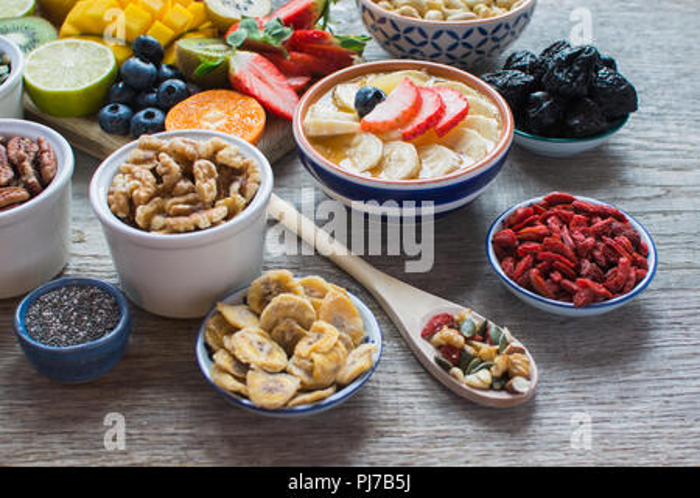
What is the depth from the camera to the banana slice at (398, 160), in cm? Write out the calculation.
Edges: (382, 161), (420, 161)
True size across the line of sight: about 2.2 cm
Size in pixels = 420 - 382 = 38 px
Focal length: about 1120 px
Distance from the camera = focal length * true size / size in pixels = 1120 * 2.2 / 38 = 64.8 cm
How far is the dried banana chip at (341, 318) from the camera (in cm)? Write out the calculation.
Edges: (321, 301), (365, 335)
True size across the line of sight: about 2.9 cm
Size in pixels = sqrt((365 - 321)^2 + (335 - 301)^2) = 56 px
Distance from the camera = focal length * true size / size in pixels = 1120 * 2.9 / 56 = 58.0 cm
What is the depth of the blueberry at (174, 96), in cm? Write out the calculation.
Edges: (157, 102), (186, 83)
True size across the line of sight: about 2.3 cm
Size in pixels = sqrt((186 - 157)^2 + (102 - 83)^2) = 35 px
Distance from the camera = focal length * true size / size in pixels = 1120 * 2.3 / 35 = 73.6 cm
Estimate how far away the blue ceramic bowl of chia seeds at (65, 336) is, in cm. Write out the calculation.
Edges: (13, 328), (131, 328)
True size across the line of sight: about 6.1 cm
Size in pixels = 131 - 13 = 118 px
Distance from the camera = focal length * true size / size in pixels = 1120 * 6.1 / 118 = 57.9 cm
